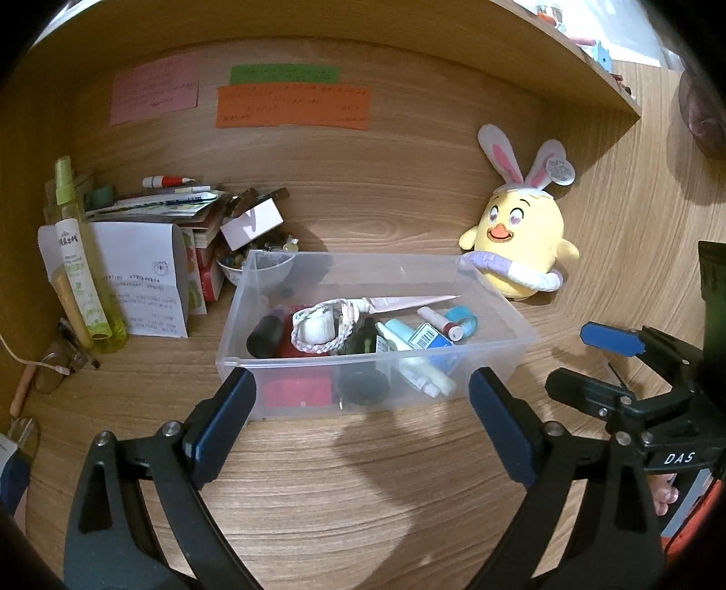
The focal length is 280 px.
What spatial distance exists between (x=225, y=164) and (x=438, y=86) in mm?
323

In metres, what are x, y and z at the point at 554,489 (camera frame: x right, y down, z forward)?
(0.046, 0.047, 0.043)

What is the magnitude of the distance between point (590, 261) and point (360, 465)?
419 millimetres

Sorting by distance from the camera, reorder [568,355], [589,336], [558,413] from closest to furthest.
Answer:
[589,336], [558,413], [568,355]

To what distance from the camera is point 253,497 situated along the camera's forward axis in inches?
5.70

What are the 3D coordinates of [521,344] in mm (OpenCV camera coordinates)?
(133, 42, 207)

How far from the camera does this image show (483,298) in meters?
0.29

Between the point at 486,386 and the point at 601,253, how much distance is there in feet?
1.25

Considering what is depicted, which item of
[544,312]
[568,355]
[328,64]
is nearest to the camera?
[328,64]

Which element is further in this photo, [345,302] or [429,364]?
[345,302]

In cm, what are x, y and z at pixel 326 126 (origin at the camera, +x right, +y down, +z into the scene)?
(-4.8, -22.5, 32.3)

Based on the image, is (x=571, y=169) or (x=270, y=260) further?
(x=571, y=169)

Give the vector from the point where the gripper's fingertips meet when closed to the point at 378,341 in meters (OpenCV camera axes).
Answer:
(0.013, 0.006, 0.109)

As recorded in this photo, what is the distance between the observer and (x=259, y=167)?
33.0 cm

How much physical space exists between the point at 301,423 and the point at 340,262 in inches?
6.83

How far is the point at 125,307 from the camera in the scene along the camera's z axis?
0.759 feet

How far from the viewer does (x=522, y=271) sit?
0.33m

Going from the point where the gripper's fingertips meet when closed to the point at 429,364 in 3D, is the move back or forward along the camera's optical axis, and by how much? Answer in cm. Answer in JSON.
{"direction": "forward", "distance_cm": 6.2}

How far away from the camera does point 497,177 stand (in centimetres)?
41.9

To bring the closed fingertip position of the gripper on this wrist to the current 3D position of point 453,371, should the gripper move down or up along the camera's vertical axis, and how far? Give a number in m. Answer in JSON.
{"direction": "down", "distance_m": 0.026}

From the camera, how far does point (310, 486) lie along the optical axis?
0.528 feet

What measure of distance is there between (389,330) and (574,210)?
1.179ft

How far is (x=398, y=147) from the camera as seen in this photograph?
14.24 inches

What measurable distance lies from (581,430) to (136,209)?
52.3 cm

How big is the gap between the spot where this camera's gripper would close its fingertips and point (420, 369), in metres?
0.08

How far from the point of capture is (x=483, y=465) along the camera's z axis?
0.18 m

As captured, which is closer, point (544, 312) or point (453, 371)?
point (453, 371)
